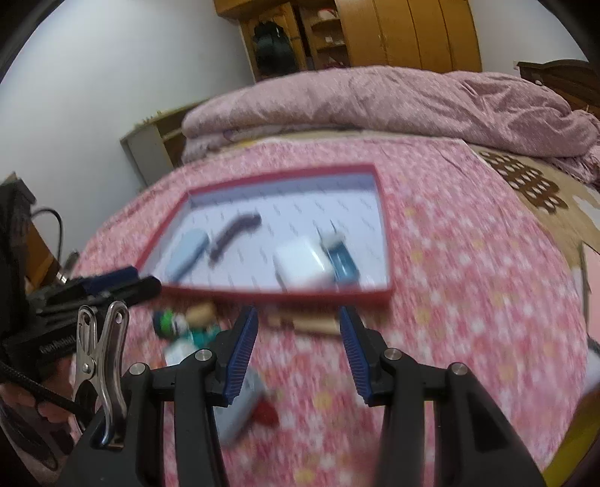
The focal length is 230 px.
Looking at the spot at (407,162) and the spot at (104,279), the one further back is the spot at (407,162).
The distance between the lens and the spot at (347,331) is 99 mm.
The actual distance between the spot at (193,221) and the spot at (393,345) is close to 297 mm.
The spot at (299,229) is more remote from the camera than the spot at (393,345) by 99 mm.
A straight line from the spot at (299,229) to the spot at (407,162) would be 246 mm long.
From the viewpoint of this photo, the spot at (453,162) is 318 mm away.
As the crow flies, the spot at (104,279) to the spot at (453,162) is 507 mm.
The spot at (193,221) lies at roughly 310 mm from the camera.
